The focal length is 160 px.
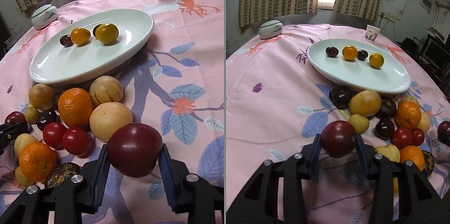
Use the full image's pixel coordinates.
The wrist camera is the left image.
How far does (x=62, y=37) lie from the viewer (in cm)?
32.1

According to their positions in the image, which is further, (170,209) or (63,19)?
(63,19)

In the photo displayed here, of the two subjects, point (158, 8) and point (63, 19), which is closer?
point (158, 8)

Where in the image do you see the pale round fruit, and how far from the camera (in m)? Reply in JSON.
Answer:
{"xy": [110, 119], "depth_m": 0.152}

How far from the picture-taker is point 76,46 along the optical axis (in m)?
0.323

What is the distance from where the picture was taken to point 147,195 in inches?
4.84

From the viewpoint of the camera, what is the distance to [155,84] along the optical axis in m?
0.195

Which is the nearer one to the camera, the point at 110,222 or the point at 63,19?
the point at 110,222

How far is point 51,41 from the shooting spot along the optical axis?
0.342 meters

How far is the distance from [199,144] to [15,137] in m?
0.232

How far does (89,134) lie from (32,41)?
1.739 feet

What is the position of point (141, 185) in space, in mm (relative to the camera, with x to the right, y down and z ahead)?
(25, 67, 131)

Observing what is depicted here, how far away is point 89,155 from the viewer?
17.0 cm

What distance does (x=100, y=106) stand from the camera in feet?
0.542

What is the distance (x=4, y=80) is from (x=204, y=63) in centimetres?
51.7

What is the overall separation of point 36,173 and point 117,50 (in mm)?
224

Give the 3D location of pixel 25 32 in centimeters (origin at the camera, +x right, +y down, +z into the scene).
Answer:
(-77.5, -67.1, 109.7)

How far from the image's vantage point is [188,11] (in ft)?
0.905
